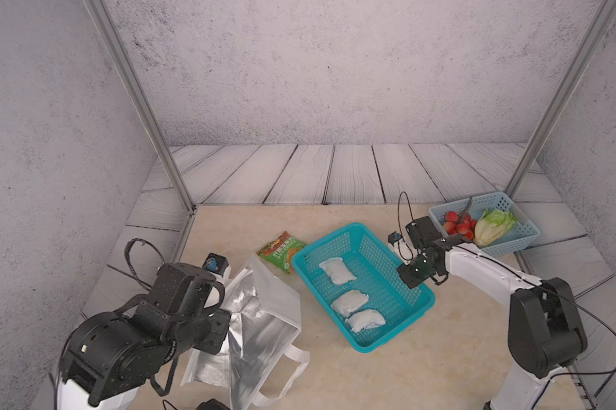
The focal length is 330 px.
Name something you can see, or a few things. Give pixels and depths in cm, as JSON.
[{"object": "green lettuce head", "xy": [493, 224], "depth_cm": 108.6}]
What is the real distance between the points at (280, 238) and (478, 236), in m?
0.64
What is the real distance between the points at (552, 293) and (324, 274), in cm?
63.2
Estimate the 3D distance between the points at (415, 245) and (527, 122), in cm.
59.1
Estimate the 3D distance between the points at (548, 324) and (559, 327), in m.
0.01
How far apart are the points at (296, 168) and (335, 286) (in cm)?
43.2
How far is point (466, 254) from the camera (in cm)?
63.5
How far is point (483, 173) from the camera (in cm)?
117.4
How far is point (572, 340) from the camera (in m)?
0.50
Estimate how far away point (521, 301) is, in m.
0.48
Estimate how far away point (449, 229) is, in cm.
109.6
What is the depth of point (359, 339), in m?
0.91
